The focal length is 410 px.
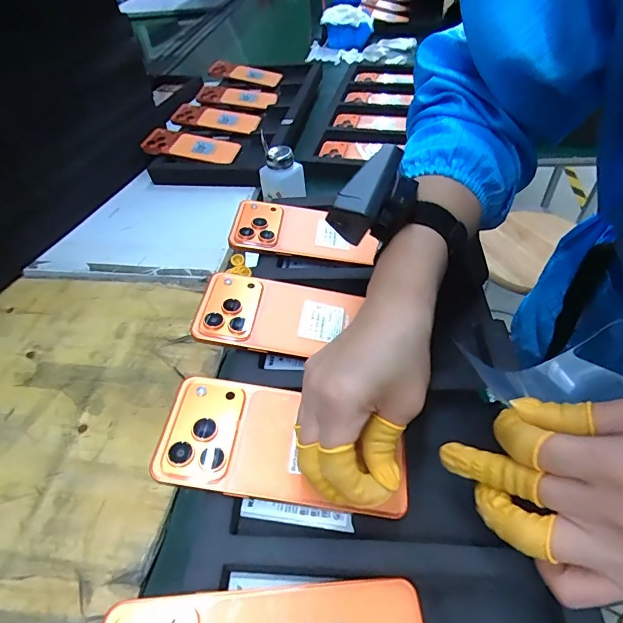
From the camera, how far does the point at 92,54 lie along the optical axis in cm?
60.5

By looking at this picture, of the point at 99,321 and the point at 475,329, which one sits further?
the point at 99,321

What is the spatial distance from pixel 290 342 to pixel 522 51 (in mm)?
253

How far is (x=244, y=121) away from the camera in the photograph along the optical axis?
2.756 feet

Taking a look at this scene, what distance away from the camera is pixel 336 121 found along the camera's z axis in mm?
861

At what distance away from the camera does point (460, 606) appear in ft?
0.75

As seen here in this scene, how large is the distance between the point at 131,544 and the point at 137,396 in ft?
0.51

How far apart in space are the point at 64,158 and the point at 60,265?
0.513 feet

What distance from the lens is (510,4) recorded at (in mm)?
242

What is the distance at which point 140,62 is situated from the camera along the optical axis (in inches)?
26.66

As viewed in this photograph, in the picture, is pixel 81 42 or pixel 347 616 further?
pixel 81 42

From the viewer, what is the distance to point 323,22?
1.13 meters

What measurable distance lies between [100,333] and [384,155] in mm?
432

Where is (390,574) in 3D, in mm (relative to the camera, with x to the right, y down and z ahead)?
(45, 150, 231)

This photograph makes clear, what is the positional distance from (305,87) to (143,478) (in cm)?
84.6

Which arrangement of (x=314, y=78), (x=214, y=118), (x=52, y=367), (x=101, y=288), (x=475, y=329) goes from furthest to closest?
(x=314, y=78), (x=214, y=118), (x=101, y=288), (x=52, y=367), (x=475, y=329)

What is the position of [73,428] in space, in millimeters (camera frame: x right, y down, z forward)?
(-258, 127, 440)

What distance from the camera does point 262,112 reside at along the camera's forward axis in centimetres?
86.8

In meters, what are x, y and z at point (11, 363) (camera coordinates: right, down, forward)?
(-0.374, 0.064, 0.505)

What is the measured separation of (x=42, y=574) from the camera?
1.137 ft

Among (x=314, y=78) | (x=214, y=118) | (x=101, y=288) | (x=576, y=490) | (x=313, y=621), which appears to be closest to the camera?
(x=576, y=490)

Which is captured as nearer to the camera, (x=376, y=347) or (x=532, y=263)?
(x=376, y=347)

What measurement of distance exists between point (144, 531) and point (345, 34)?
4.147 feet
